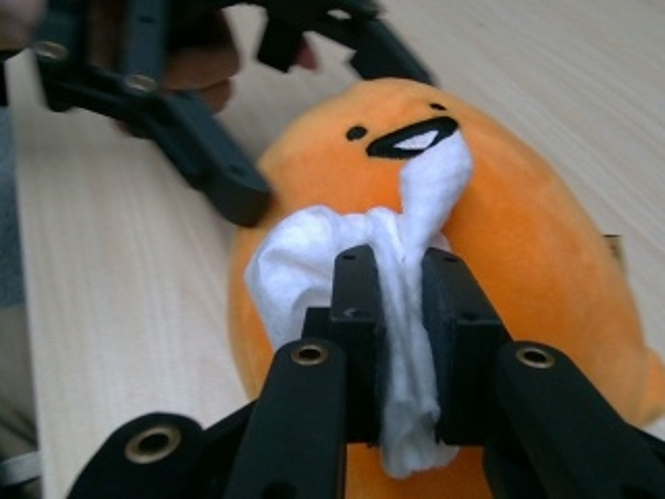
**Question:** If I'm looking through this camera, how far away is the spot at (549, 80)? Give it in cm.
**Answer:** 30.6 cm

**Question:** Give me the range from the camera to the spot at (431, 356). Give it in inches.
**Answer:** 3.2 in

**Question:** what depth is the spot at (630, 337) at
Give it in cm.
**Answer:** 9.8 cm

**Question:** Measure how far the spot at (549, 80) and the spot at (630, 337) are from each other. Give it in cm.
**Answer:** 26.4 cm

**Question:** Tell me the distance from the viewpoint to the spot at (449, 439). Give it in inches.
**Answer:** 2.9 in

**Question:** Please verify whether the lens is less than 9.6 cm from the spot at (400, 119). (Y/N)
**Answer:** N

